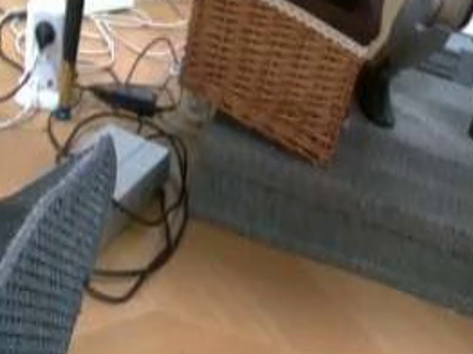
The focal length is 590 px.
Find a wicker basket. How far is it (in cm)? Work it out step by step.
Position in the image: (268, 64)
Edge pixels: (190, 21), (346, 108)
Size in pixels = √((346 − 190)² + (108 − 21)²) = 179 px
Actual size ≈ 29.1 cm
Distance from the camera = focal length × actual size / size in pixels = 590 × 29.1 / 179 = 95.9 cm
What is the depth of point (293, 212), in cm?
101.7
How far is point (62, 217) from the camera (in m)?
0.095
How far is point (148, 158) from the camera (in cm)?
104.3
